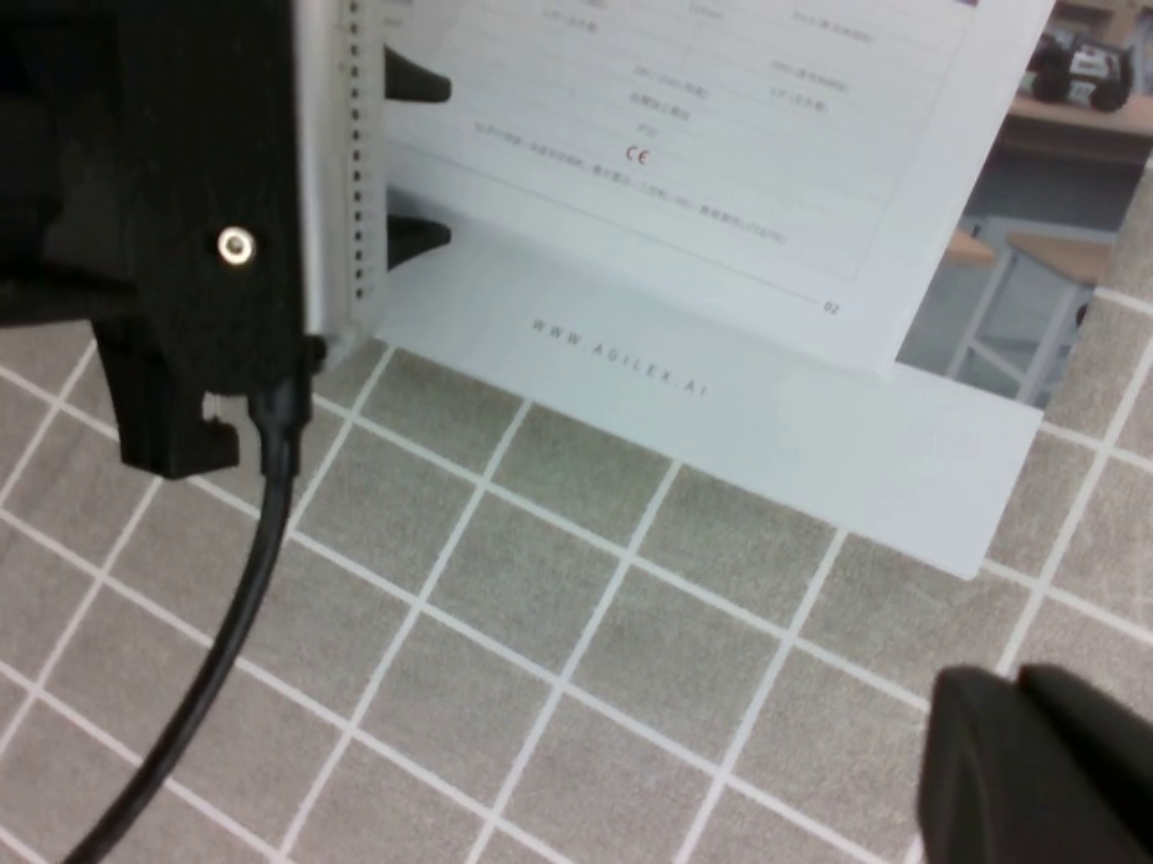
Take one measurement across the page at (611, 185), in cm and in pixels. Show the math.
Physical size ≈ 16.4 cm
Endpoints: (397, 185), (971, 185)
Size in pixels = 971 − 397 = 574 px
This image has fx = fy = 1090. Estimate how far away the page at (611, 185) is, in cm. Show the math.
Distance from the camera = focal length × physical size ÷ size in pixels = 1090 × 16.4 ÷ 574 = 31.1 cm
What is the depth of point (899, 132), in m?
0.304
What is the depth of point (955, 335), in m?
0.289
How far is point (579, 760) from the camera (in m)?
0.292
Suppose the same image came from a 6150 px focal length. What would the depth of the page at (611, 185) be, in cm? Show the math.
Distance from the camera = focal length × physical size ÷ size in pixels = 6150 × 16.4 ÷ 574 = 175.7 cm
